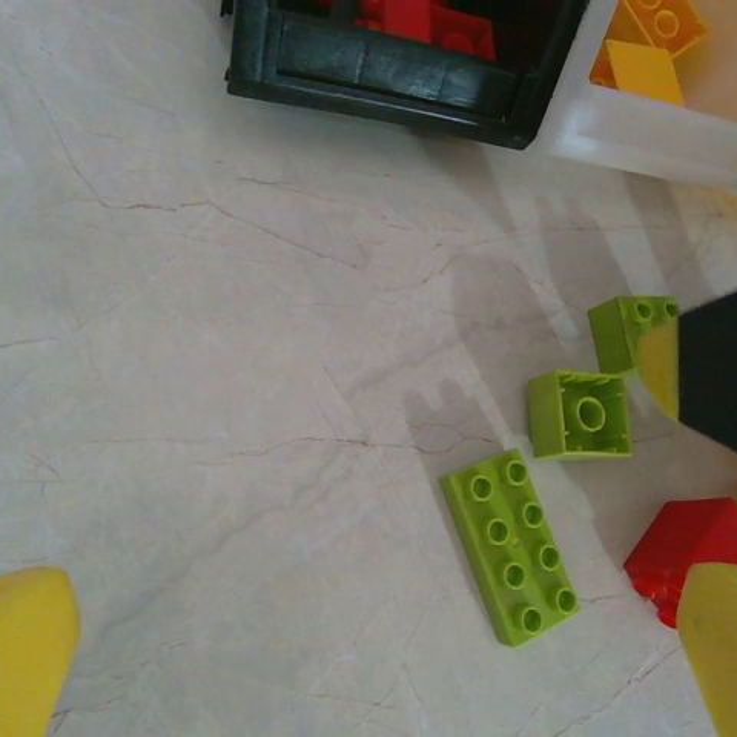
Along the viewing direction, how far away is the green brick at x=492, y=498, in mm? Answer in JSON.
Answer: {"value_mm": 216}
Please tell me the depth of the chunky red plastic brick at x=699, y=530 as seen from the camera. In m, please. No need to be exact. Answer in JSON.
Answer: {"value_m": 0.22}
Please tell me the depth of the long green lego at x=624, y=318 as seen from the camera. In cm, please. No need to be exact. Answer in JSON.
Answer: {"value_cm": 25}
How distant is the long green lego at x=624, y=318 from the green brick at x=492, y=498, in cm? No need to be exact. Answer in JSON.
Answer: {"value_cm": 10}
